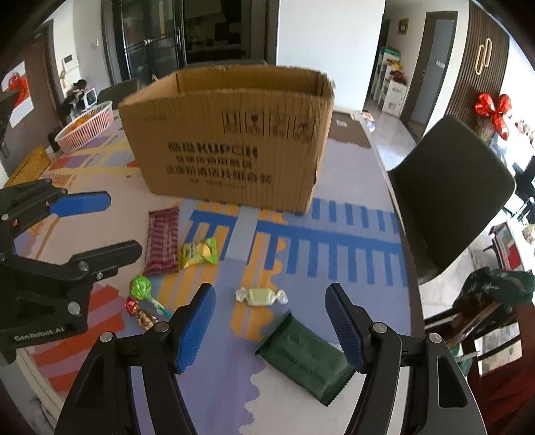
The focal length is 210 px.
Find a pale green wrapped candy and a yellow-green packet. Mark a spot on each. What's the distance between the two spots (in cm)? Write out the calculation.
Pale green wrapped candy: pixel (261, 297), depth ≈ 18.7 cm
Yellow-green packet: pixel (198, 252), depth ≈ 20.8 cm
Difference in the image plane ≈ 7.8 cm
Depth difference = 20.8 - 18.7 = 2.1 cm
Total distance = √(difference in the image plane² + depth difference²) = √(7.8² + 2.1²) = 8.1 cm
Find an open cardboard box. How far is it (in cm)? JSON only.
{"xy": [231, 141], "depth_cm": 18.2}
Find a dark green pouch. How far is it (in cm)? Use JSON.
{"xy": [306, 361], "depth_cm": 15.2}
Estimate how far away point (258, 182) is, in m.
0.223
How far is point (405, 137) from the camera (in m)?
2.127
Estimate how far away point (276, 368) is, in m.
0.156
